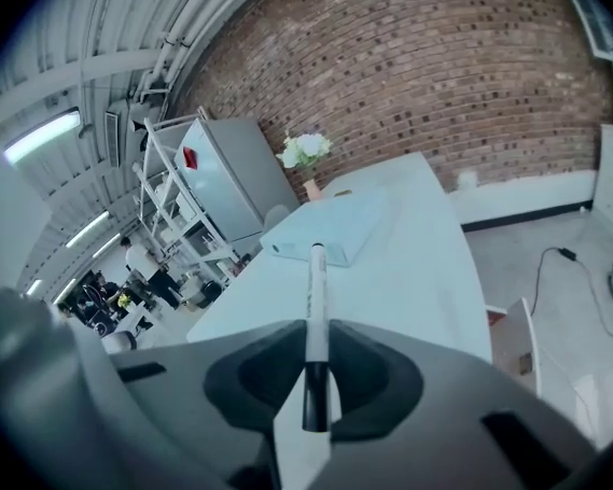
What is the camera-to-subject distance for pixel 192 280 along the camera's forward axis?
224.6 cm

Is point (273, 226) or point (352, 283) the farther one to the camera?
point (273, 226)

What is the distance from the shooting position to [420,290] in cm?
19.9

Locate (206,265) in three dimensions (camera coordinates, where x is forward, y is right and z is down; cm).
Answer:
(212.1, -140.5, 29.1)

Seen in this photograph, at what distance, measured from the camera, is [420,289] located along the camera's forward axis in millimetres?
200

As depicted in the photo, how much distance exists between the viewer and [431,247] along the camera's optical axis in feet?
0.801

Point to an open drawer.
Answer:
(517, 345)

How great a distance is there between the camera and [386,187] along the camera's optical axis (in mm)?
557

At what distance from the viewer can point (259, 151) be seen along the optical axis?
1194 millimetres

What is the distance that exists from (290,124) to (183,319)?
3.220m

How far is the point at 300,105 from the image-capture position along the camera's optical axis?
3.392 feet

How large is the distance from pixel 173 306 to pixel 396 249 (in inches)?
161.72

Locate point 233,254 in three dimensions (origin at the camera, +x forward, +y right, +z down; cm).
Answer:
(150.8, -70.1, 9.5)

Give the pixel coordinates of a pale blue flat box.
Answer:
(334, 231)

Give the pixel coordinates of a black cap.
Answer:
(316, 395)

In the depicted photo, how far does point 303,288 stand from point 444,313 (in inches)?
9.96

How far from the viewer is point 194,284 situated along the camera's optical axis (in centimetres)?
216.2

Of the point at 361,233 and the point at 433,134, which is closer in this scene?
the point at 361,233

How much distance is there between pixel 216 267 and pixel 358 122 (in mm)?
2391

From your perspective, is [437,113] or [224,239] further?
[224,239]
